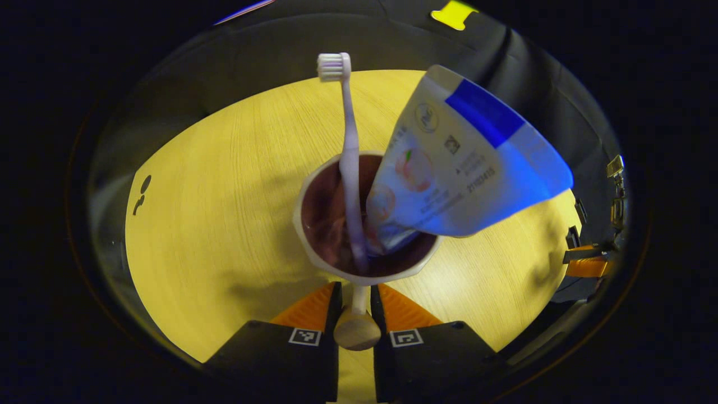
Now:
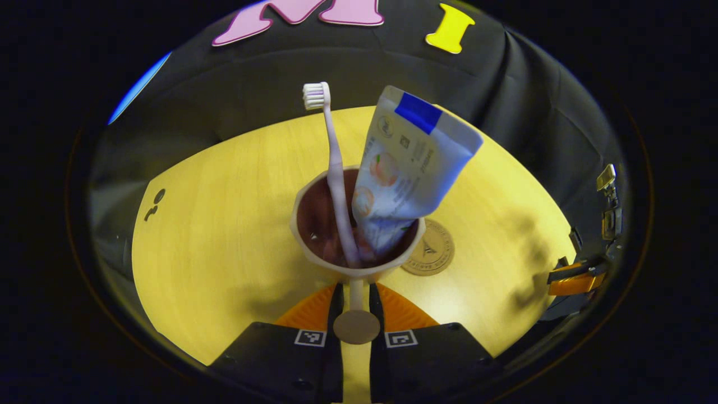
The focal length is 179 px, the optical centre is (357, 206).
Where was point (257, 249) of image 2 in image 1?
[267, 230]
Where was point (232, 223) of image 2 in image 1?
[231, 202]
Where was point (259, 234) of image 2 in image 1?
[267, 212]
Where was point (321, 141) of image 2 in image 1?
[323, 101]
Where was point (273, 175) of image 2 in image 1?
[275, 143]
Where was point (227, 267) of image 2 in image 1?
[233, 258]
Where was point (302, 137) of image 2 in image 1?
[303, 102]
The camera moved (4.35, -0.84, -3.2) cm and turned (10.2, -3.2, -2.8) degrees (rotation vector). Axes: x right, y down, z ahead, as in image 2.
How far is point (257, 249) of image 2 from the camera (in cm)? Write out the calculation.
Match in image 1: (267, 230)
Lens distortion: too large to triangulate
Depth by eye ≈ 21.0 cm
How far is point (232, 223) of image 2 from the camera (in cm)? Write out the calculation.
Match in image 1: (231, 202)
Lens distortion: too large to triangulate
Depth by eye ≈ 23.0 cm
